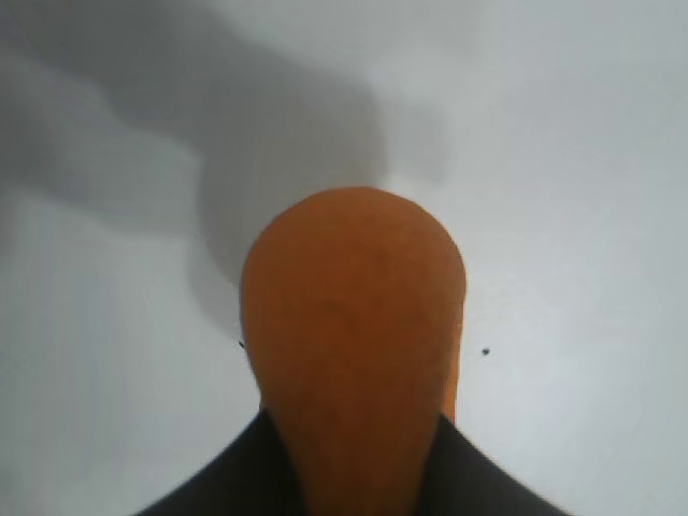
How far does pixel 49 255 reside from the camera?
0.20 m

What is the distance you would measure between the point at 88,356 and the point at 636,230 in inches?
7.95

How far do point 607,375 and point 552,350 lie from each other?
0.02 m

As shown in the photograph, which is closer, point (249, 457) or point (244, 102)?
point (249, 457)

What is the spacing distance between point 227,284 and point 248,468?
129 millimetres

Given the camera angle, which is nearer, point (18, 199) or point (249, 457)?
point (249, 457)

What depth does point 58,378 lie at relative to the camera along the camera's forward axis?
209 mm

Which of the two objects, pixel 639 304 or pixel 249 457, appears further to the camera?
pixel 639 304

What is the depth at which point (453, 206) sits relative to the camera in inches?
7.50

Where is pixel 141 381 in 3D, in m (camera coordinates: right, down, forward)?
(-0.077, 0.051, 0.209)

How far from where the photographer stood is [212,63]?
0.18m

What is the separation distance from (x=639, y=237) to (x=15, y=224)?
0.709 feet

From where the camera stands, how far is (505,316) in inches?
7.92

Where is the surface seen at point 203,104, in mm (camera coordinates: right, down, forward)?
(-47, -46, 182)

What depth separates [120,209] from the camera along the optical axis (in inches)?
7.53

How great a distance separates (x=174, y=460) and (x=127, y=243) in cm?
8.8

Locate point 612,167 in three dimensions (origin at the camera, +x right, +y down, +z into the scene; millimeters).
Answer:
(89, -27, 187)

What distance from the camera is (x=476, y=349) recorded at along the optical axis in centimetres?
20.4

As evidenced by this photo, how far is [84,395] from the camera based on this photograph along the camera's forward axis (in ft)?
0.69

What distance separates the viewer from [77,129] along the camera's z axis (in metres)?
0.18

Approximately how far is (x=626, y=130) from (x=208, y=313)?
0.16 m
